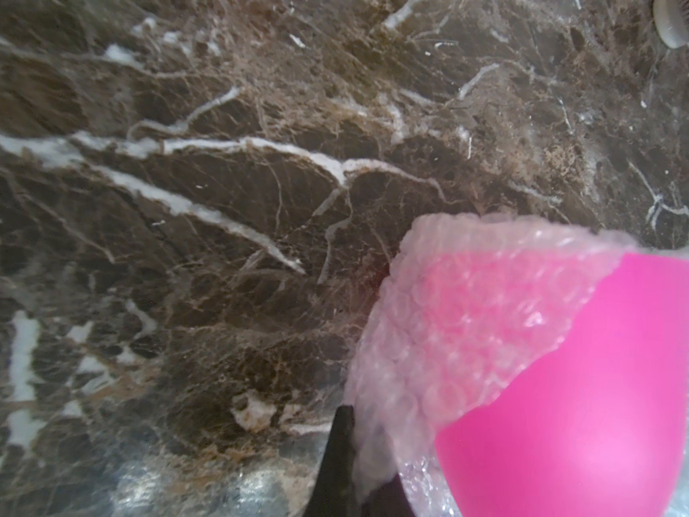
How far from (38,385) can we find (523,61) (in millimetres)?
280

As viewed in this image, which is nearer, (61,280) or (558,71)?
(61,280)

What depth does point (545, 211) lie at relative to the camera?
180mm

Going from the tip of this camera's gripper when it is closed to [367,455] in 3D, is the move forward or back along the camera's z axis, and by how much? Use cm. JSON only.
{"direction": "back", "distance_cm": 2.3}

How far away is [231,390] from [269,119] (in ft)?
0.346

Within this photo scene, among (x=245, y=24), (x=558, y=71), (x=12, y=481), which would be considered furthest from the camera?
(x=558, y=71)

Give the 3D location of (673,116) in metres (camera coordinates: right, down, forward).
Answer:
(0.291, -0.118, 0.244)

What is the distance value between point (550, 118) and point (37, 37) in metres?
0.259

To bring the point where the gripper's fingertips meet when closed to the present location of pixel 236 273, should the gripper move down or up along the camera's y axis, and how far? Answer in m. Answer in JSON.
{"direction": "up", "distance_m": 0.045}

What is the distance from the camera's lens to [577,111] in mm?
199

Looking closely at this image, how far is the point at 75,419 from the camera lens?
98 mm

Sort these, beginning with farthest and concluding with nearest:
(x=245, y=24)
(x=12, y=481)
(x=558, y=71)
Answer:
1. (x=558, y=71)
2. (x=245, y=24)
3. (x=12, y=481)

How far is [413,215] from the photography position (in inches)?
5.78

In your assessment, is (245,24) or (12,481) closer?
(12,481)

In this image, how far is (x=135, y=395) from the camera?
104mm

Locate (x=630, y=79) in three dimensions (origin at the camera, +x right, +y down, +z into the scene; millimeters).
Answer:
(233, -137, 226)

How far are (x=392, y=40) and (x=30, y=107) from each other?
5.98 inches

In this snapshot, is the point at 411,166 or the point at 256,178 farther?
the point at 411,166

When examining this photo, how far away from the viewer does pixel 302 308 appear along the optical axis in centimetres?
12.5

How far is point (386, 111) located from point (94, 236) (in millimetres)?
132

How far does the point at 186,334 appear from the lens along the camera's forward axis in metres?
0.110

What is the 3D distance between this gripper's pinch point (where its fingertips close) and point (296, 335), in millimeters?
41

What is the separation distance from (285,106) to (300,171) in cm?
2.8

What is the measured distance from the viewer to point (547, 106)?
188 millimetres

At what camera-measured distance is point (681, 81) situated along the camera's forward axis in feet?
0.832

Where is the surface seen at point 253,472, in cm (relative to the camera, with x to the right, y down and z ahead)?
(-3.5, 7.8, 11.4)

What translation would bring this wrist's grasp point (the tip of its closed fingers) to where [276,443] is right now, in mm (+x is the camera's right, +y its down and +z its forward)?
(-31, 19, 22)
